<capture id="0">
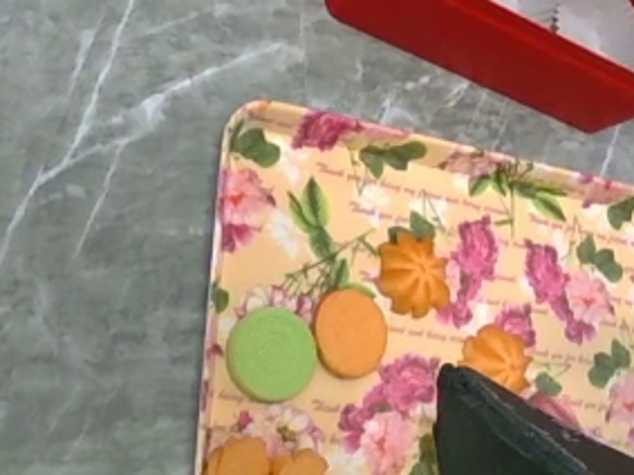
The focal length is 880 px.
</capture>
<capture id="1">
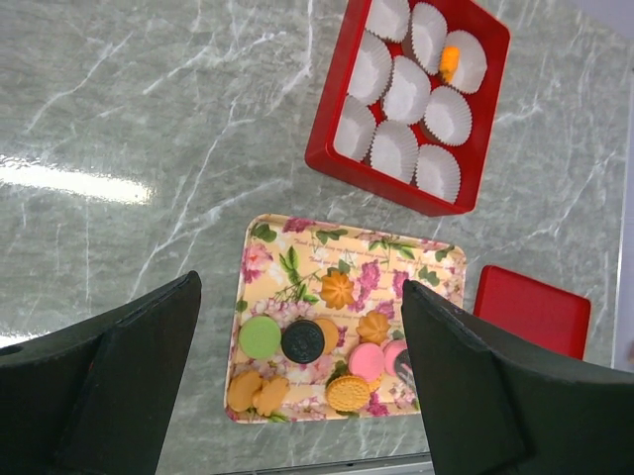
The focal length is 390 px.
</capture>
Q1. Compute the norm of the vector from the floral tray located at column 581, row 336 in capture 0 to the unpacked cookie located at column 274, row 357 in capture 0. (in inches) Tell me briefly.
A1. They're about 7.8 inches apart.

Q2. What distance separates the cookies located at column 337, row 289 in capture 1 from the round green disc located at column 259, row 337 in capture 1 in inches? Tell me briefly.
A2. approx 3.9 inches

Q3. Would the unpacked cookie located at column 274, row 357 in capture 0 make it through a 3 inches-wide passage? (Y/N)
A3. Y

